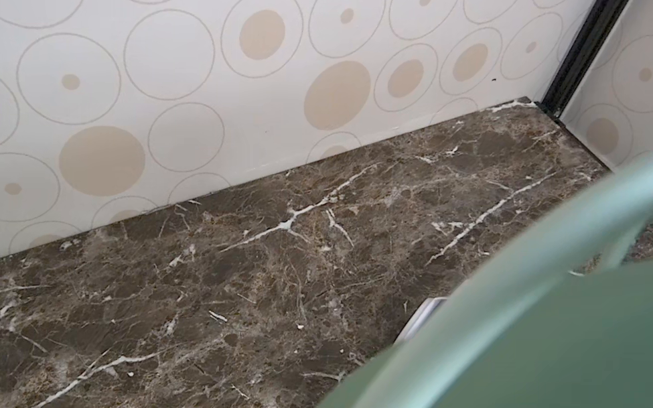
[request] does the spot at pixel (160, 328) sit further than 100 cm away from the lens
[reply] no
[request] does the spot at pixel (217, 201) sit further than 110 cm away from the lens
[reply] no
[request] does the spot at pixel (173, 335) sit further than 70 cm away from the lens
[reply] no
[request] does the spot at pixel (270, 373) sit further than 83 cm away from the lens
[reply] no
